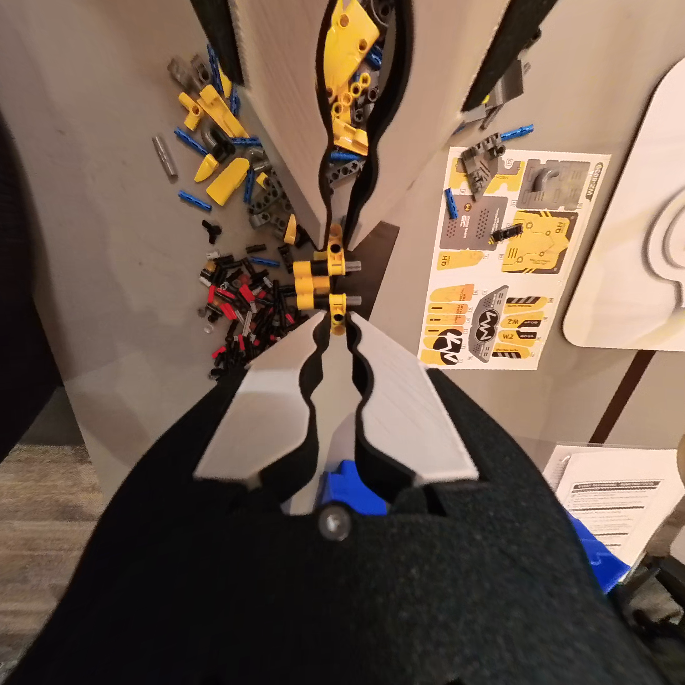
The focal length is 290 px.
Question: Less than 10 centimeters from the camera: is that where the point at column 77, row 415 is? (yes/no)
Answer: no

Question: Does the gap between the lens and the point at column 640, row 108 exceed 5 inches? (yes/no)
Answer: yes

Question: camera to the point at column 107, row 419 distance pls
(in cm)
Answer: about 30.2 centimeters

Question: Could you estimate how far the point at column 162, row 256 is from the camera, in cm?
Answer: about 24.1 centimeters

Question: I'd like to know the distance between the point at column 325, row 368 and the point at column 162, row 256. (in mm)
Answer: about 174 millimeters

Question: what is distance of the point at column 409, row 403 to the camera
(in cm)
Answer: about 8.3 centimeters

